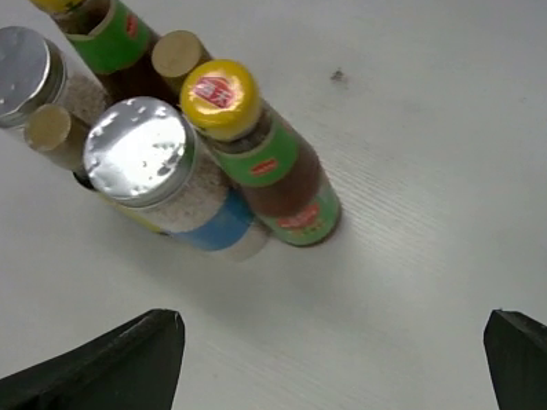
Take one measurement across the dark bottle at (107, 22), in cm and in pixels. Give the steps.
Real span ≈ 3.6 cm
Edge pixels: (76, 50), (126, 7)
Span in pixels = √((126 - 76)² + (50 - 7)²) = 66 px
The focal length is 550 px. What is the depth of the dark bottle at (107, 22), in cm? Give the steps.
Depth = focal length × real span / span in pixels = 550 × 3.6 / 66 = 30.0 cm
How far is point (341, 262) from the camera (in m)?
0.393
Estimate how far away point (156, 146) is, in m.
0.272
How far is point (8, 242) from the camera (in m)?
0.441
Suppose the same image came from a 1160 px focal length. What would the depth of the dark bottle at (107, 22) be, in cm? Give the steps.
Depth = focal length × real span / span in pixels = 1160 × 3.6 / 66 = 63.3 cm
